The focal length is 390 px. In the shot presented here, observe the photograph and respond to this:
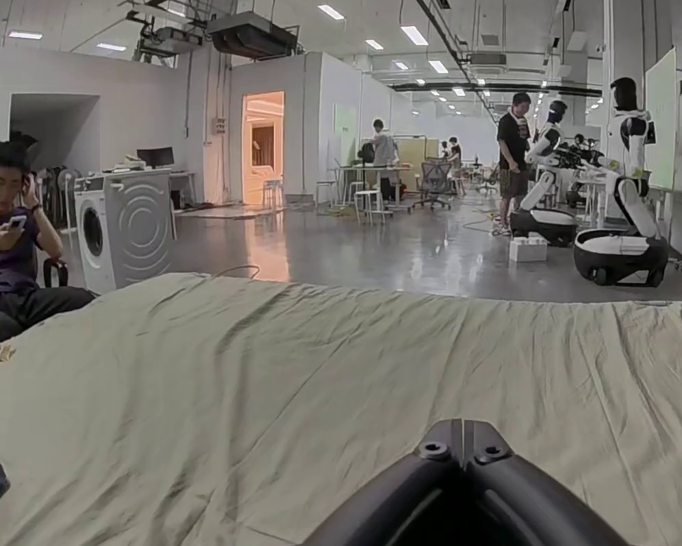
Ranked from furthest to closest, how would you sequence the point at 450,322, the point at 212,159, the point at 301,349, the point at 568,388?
the point at 212,159, the point at 450,322, the point at 301,349, the point at 568,388

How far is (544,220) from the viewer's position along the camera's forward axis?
3.454 meters

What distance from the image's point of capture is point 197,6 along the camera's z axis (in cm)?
606.1

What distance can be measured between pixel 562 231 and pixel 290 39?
625.5cm

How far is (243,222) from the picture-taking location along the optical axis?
19.911ft

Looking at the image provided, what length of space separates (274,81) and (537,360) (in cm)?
777.7

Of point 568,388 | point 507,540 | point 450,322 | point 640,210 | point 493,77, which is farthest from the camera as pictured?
point 493,77

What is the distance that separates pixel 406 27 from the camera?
637.7 cm

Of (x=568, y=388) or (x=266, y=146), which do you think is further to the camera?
(x=266, y=146)

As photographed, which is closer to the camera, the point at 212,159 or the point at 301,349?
the point at 301,349

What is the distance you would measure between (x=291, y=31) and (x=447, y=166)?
13.790 feet

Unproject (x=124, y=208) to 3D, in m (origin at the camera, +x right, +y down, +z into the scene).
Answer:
(-1.490, -0.399, 2.422)

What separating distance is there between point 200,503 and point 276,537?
104mm

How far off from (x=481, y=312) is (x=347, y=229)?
431.8cm

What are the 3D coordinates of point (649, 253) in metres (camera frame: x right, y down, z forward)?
(2.093, -0.122, 2.072)

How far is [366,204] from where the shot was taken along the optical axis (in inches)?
216.44

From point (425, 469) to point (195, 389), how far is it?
627 mm

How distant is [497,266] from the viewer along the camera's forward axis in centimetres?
310.2

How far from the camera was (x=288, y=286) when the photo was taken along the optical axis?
3.831 ft

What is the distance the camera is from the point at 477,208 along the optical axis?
19.701 feet

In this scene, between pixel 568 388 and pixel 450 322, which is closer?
pixel 568 388

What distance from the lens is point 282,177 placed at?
7.432m

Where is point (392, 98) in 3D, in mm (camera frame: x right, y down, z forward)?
(858, -3429, 7183)
